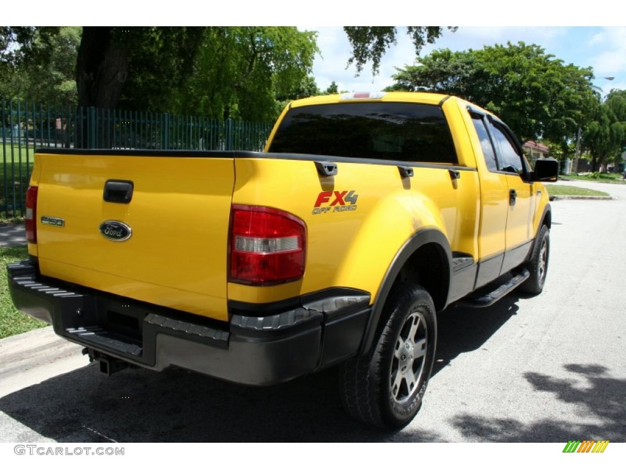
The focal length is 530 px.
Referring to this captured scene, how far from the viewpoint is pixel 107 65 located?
1231cm

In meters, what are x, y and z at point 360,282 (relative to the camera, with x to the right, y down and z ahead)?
(0.24, 0.24, 2.61)

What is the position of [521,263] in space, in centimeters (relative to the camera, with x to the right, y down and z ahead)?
(220, 31, 560)

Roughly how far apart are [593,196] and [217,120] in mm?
19589

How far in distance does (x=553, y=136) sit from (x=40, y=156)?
2853 centimetres

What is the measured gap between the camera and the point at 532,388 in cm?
376

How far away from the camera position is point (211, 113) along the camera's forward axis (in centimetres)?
2456

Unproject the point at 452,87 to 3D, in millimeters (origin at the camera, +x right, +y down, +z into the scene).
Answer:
(7359, -7780, 28141)

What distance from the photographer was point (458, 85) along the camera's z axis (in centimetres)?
2759

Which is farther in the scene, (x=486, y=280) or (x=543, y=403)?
(x=486, y=280)

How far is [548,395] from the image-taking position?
366cm

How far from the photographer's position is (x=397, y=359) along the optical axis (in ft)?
10.00

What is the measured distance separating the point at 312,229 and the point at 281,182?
0.26 m

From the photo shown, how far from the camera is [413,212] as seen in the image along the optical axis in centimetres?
300

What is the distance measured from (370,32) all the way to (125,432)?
15.7 m

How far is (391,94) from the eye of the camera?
4.28 meters

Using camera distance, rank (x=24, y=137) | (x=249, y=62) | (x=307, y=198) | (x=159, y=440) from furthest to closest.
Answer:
(x=249, y=62) → (x=24, y=137) → (x=159, y=440) → (x=307, y=198)

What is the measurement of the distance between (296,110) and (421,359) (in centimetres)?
240

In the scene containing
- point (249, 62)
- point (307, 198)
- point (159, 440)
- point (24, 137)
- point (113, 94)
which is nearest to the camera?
point (307, 198)

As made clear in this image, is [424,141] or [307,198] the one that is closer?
[307,198]

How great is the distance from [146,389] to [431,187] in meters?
2.30

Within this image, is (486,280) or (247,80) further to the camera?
(247,80)

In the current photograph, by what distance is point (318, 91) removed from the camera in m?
71.6
